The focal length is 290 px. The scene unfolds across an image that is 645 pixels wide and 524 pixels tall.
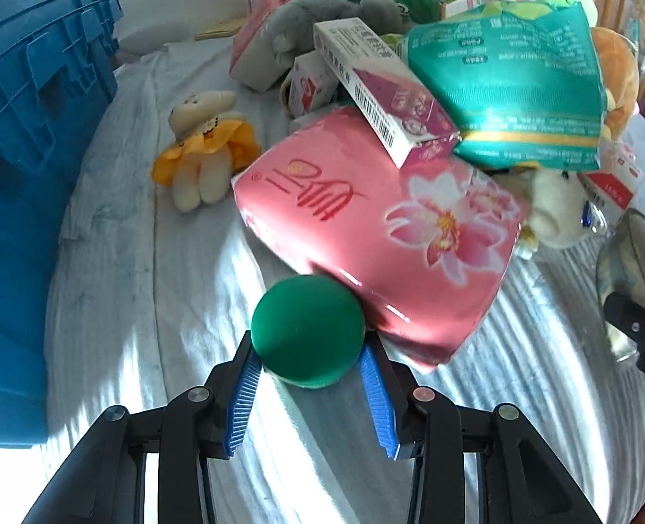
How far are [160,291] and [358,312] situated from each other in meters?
0.13

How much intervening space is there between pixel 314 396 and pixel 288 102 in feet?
0.71

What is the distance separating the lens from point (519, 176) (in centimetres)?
12.5

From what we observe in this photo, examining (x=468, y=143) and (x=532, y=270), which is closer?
(x=468, y=143)

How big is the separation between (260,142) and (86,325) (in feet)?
0.66

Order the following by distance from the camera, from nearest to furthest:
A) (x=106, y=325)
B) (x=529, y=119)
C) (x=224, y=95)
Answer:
(x=529, y=119) → (x=106, y=325) → (x=224, y=95)

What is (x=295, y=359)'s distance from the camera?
0.328 ft

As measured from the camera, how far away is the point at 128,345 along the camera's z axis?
0.15m

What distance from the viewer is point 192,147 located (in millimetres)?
193

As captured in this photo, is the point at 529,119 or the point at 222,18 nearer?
the point at 529,119

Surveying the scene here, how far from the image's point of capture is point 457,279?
0.10 meters

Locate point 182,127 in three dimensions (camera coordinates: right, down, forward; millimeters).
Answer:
(-116, -114, 206)

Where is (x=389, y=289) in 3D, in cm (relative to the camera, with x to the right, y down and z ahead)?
(2.4, 1.0, 10.4)

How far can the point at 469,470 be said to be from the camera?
0.11m

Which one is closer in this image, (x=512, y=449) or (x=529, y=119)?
(x=512, y=449)

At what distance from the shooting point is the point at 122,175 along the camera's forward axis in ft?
0.75

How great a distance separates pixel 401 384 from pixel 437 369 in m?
0.07

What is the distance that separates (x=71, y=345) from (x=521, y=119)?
0.31 metres

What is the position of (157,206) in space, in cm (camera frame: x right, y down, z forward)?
(-13.0, -4.4, 20.2)

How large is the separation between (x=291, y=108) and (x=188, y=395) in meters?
0.22

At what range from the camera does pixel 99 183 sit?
8.96 inches

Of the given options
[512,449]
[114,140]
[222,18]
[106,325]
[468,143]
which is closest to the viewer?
[512,449]

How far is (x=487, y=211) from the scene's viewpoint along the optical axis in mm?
112
